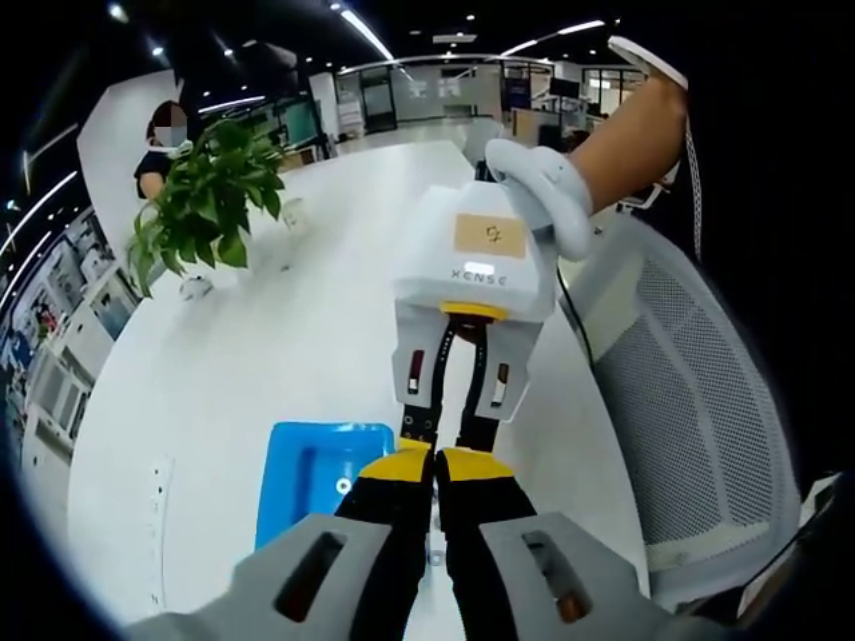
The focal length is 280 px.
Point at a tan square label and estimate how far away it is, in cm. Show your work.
Location: (482, 234)
Endpoints: (456, 231), (524, 239)
Size in pixels = √((524 − 456)² + (239 − 231)²) = 68 px
True size ≈ 2.4 cm
Distance from the camera = focal length × true size ÷ size in pixels = 280 × 2.4 ÷ 68 = 9.9 cm
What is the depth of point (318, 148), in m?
1.43
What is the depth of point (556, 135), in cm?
388.2
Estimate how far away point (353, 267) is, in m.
0.49
